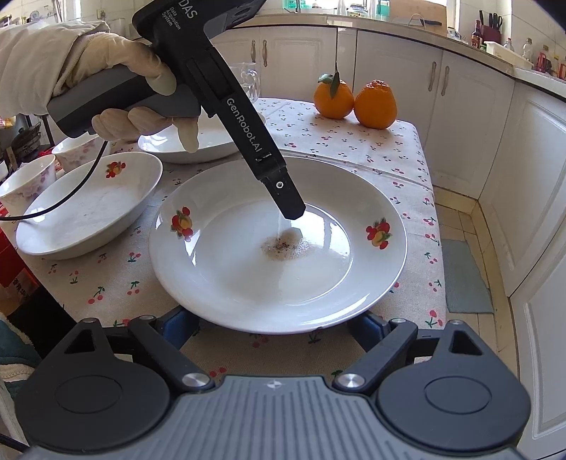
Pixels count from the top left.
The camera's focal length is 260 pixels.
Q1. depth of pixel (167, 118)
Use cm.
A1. roughly 15.8 cm

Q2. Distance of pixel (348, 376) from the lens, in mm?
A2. roughly 58 mm

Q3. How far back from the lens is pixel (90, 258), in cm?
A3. roughly 19.1 cm

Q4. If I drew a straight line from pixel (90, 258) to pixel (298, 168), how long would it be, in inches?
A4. roughly 7.8 in

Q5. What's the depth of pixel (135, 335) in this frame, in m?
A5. roughly 0.073 m

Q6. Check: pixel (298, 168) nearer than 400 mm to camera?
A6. yes

